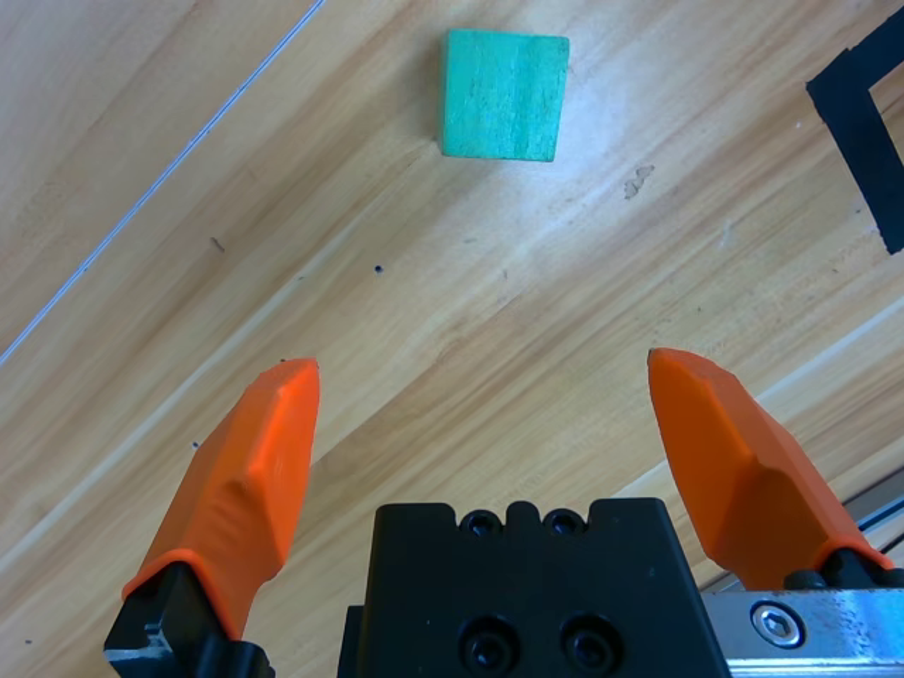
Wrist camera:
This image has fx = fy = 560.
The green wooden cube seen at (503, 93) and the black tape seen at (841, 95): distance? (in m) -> Taking depth into account, the green wooden cube seen at (503, 93) and the black tape seen at (841, 95) are 0.160 metres apart.
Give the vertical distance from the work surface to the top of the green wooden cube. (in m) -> Measured up from the work surface, the highest point of the green wooden cube is at 0.042 metres.
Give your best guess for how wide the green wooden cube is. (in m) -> The estimated width of the green wooden cube is 0.041 metres.
